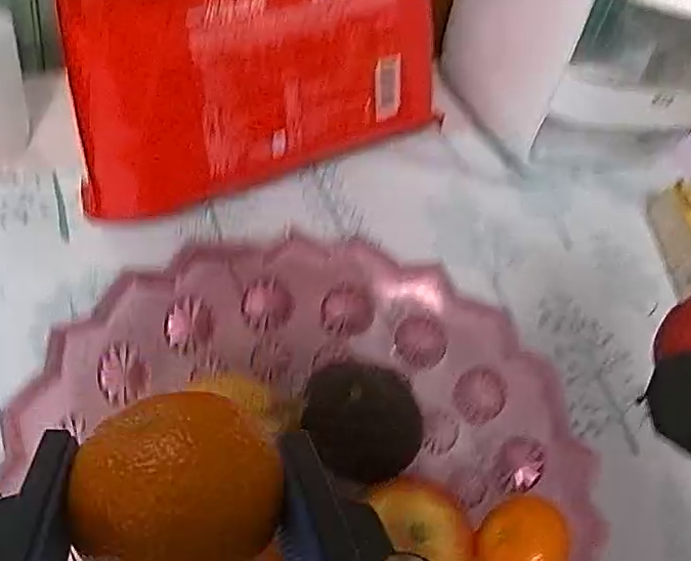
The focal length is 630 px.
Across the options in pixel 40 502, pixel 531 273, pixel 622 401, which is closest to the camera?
pixel 40 502

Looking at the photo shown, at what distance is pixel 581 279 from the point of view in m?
0.46

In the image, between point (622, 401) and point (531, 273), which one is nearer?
point (622, 401)

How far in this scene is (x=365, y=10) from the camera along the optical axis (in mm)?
399

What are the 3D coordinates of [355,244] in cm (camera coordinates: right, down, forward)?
(0.6, -1.9, 33.0)

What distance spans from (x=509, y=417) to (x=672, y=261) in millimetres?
284

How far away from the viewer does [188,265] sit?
301mm

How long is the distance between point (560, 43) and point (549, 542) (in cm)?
32.8

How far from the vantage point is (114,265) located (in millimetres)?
368

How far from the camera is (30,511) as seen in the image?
8.2 centimetres

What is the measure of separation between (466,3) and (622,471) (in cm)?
37.7

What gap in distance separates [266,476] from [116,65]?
280 millimetres

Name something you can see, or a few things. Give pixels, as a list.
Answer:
- pink glass bowl [374, 304]

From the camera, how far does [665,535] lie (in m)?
0.35

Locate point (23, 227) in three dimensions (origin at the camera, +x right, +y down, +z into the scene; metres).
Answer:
(-0.206, -0.035, 0.368)

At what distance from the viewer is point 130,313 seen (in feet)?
0.93

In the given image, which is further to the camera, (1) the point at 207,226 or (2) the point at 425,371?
(1) the point at 207,226

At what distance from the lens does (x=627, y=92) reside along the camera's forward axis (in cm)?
44.5
